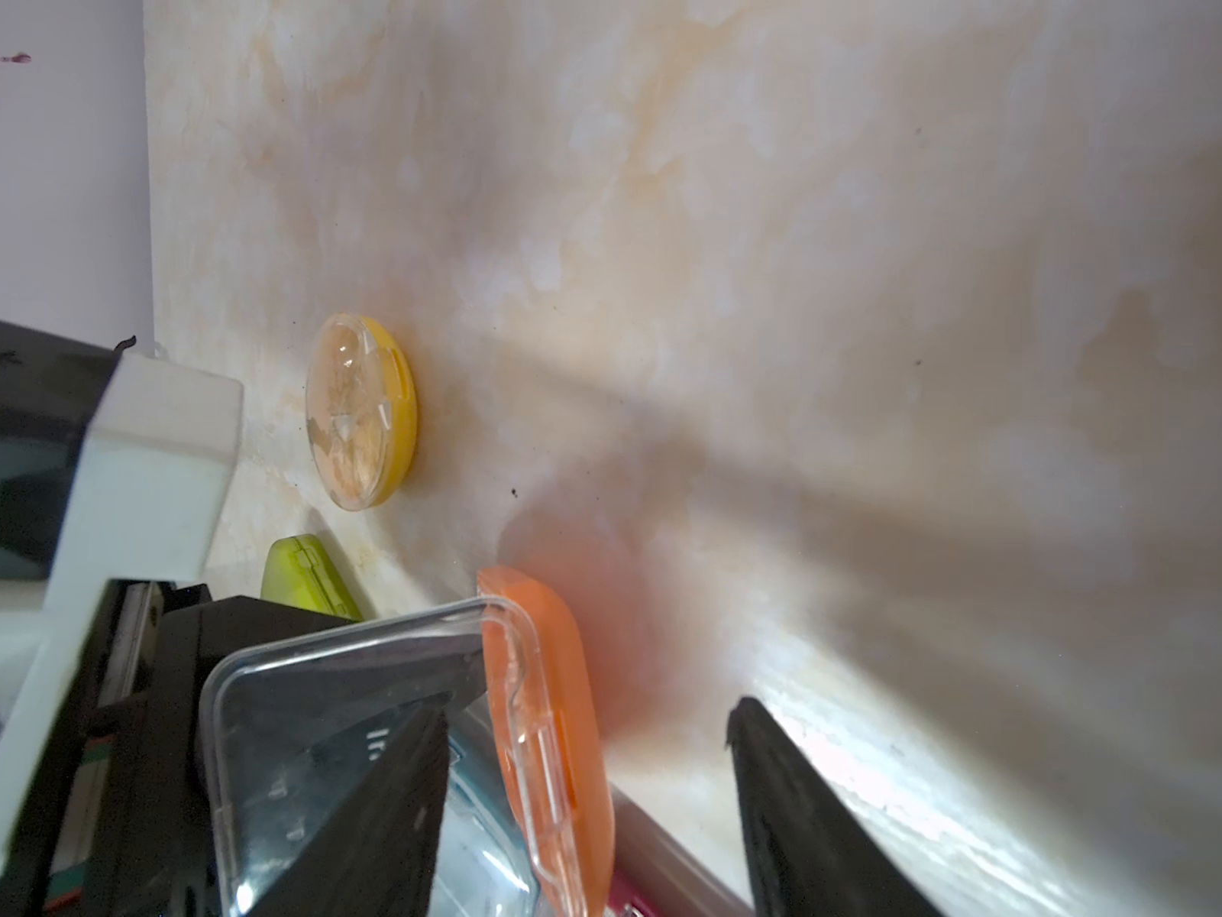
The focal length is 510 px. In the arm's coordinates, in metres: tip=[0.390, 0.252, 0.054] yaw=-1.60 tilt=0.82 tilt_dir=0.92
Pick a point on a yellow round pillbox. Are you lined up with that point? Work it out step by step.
Yellow round pillbox: pixel (362, 412)
Going straight down, the gripper lands at: (709, 662)
Offset right in the picture ≈ -0.144 m
Offset up in the picture ≈ 0.061 m
Picture right, in the arm's axes = (cos(yaw), sin(yaw)) = (cos(-1.60), sin(-1.60)) = (-0.029, -1.000)
Picture up, in the arm's axes = (-sin(yaw), cos(yaw)) = (1.000, -0.029)
Move = offset right × picture right + offset up × picture up = -0.144 × (-0.029, -1.000) + 0.061 × (1.000, -0.029) = (0.065, 0.142) m
Target = tip + move = (0.390, 0.252) + (0.065, 0.142) = (0.455, 0.394) m
Length of the move = √(0.065² + 0.142²) = 0.156 m
Lined up (within 0.02 m)? 0.156 ≥ 0.02, so no
